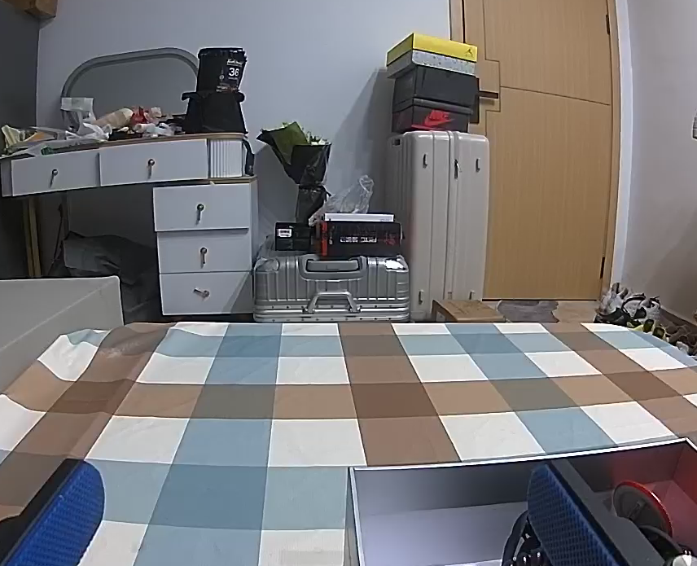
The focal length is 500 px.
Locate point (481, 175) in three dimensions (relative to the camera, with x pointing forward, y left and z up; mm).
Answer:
(1667, -460, 374)

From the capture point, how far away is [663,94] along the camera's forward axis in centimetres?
190.4

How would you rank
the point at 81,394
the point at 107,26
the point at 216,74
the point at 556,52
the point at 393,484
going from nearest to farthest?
1. the point at 393,484
2. the point at 81,394
3. the point at 216,74
4. the point at 107,26
5. the point at 556,52

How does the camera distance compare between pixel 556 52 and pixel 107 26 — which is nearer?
pixel 107 26

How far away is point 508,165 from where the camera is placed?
2.192 m

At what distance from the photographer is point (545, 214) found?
2.265 meters

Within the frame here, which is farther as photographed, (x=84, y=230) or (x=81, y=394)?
(x=84, y=230)

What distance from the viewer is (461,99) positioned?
5.650ft

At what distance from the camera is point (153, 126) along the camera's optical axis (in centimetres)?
160.7

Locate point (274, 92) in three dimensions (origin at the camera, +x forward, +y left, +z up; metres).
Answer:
(1.995, 0.299, 0.807)

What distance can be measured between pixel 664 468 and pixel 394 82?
6.794 ft

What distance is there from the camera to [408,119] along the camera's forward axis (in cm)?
178.1

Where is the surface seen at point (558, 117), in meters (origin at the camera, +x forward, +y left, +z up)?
(2.158, -1.006, 0.798)

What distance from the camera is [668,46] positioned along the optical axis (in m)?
1.793

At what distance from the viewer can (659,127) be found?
1973 mm

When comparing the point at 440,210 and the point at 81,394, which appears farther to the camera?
the point at 440,210

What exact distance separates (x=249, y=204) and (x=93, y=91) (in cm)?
95.4

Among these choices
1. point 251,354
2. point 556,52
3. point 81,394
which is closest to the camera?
point 81,394

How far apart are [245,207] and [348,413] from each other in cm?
137.6

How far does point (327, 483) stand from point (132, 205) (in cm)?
196.2

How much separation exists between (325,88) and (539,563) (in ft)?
6.835

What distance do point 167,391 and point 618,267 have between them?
2494mm

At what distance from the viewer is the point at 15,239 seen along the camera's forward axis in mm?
1679
